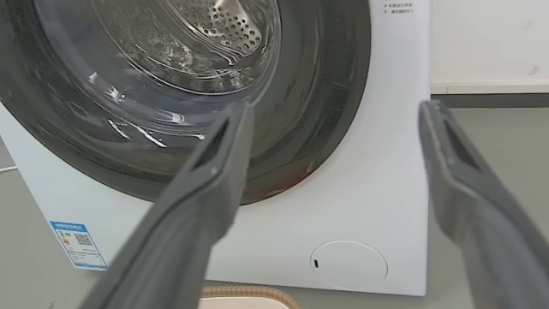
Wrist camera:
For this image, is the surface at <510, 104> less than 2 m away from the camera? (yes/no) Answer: Yes.
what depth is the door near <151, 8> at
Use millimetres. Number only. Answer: 535
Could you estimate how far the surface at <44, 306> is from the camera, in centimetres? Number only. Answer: 81.6
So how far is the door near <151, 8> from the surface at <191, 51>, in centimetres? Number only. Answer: 7.2
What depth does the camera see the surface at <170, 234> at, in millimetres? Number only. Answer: 80
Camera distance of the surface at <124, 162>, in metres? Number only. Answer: 0.592
